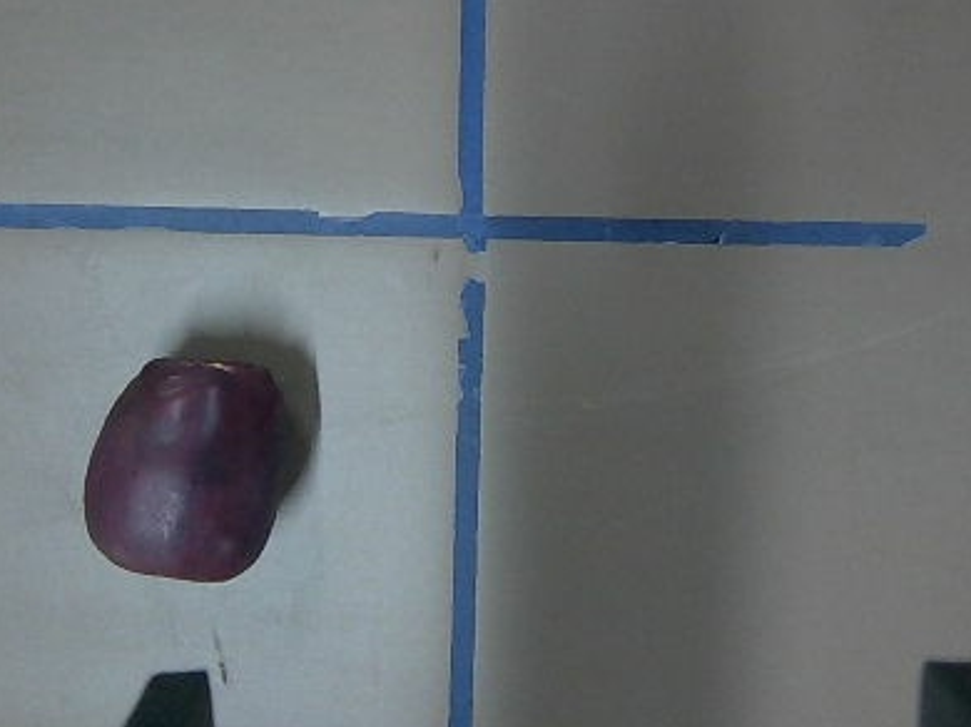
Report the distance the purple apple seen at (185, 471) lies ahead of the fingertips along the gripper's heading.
About 26.0 cm along the axis.
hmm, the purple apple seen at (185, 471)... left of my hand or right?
Left, judging by the image.
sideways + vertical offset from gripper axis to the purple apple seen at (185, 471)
It's 11.9 cm to the left and 4.4 cm down in the gripper's frame.
